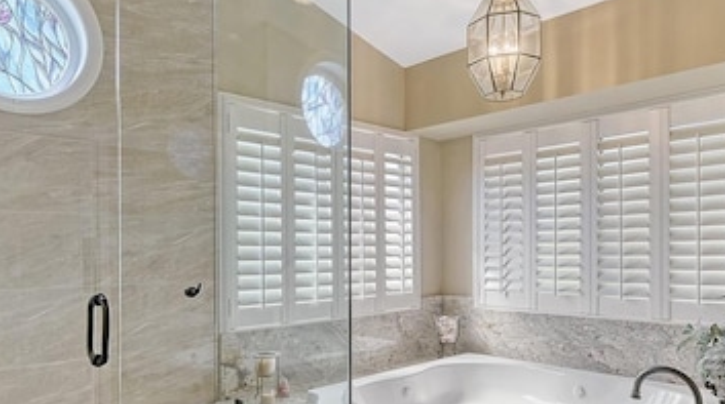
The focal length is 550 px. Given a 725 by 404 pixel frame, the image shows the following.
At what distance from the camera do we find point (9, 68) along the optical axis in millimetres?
2188

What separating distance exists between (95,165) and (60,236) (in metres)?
0.34

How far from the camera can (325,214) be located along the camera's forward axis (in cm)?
255

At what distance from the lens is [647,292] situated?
115 inches

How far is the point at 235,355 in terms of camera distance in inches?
99.7

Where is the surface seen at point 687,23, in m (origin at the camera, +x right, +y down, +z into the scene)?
(1.44, -0.78, 2.59)

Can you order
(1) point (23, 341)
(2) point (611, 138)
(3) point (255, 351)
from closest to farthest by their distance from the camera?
(1) point (23, 341) < (3) point (255, 351) < (2) point (611, 138)

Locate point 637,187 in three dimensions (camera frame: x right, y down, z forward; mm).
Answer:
(1451, -65, 2994)

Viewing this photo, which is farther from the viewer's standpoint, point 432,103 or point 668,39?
point 432,103

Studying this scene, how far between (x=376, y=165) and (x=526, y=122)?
939mm

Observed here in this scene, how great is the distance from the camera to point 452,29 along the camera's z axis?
327 centimetres

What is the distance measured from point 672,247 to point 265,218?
2059mm

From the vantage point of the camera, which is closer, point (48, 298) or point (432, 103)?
point (48, 298)

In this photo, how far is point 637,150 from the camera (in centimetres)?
301

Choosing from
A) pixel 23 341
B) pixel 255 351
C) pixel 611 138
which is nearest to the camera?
pixel 23 341

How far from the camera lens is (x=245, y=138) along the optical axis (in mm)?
2602

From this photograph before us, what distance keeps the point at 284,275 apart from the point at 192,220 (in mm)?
501

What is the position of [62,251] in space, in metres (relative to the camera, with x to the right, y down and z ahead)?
(-1.25, 0.21, 2.22)

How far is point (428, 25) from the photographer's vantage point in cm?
326

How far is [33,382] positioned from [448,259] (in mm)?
2564

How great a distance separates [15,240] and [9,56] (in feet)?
2.43

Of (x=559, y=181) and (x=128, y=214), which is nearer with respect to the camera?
(x=128, y=214)

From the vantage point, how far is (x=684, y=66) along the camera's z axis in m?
2.58
